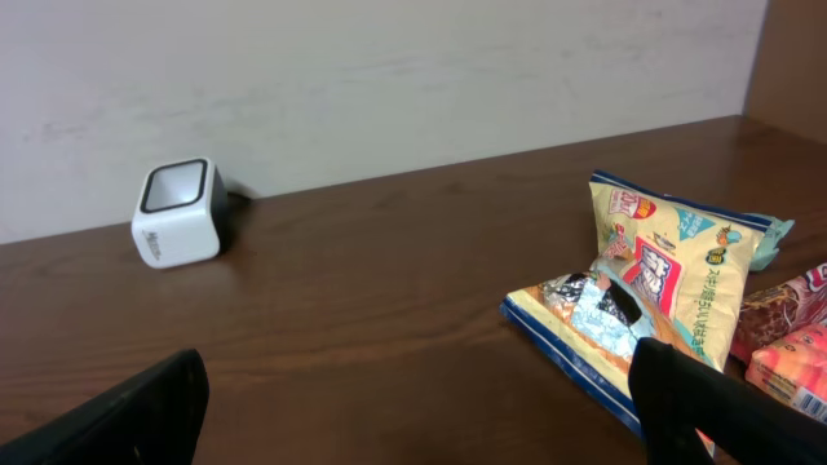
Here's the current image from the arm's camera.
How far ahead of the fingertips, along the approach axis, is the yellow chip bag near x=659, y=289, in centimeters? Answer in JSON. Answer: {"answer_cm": 19.0}
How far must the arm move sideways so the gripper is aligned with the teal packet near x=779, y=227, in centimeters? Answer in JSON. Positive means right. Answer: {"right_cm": 30.0}
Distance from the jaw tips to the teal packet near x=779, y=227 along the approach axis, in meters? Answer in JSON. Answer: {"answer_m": 0.239}
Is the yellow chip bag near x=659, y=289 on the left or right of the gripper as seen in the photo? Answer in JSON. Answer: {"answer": "right"}
